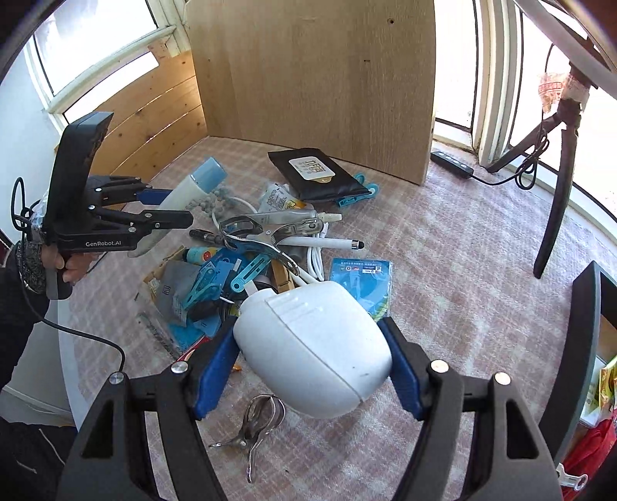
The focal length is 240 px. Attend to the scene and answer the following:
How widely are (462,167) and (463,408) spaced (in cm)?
30.3

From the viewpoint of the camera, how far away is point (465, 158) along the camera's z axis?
28.3cm

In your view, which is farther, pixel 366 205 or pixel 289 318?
pixel 366 205

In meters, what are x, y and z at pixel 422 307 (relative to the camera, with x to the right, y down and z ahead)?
(0.098, 0.044, 0.188)

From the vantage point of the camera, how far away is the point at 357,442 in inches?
5.35

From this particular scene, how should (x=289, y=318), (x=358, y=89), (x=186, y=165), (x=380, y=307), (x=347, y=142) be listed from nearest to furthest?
1. (x=289, y=318)
2. (x=380, y=307)
3. (x=358, y=89)
4. (x=347, y=142)
5. (x=186, y=165)

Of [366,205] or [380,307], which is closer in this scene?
[380,307]

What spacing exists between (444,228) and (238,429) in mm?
283

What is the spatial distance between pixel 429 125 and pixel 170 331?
0.371 meters

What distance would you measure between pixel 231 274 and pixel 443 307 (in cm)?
19.0

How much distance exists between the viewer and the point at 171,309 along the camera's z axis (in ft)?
0.725

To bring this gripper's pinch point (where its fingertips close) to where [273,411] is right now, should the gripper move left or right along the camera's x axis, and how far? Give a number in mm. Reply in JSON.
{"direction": "left", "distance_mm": 28}

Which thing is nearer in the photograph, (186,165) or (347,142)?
(347,142)

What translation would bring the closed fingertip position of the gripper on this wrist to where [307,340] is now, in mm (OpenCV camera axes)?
(-2, -6, -47)

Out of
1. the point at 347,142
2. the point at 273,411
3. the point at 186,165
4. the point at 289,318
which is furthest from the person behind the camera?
the point at 186,165

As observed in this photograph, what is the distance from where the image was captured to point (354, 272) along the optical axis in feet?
0.704

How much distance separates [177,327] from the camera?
0.224 m

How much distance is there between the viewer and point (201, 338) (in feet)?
0.703

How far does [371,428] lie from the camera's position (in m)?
0.141

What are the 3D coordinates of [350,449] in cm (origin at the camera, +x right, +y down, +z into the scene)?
(3.1, 14.6, 13.4)

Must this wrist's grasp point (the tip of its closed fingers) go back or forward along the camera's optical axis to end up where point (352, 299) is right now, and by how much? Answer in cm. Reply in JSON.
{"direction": "back", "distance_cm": 3.0}

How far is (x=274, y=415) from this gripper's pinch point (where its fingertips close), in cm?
9.1

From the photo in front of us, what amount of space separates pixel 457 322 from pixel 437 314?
0.021 meters

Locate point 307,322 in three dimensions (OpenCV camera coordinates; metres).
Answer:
(-0.001, 0.025, 0.088)

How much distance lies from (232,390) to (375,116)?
337mm

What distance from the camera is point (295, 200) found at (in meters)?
0.255

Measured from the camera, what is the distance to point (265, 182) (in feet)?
1.113
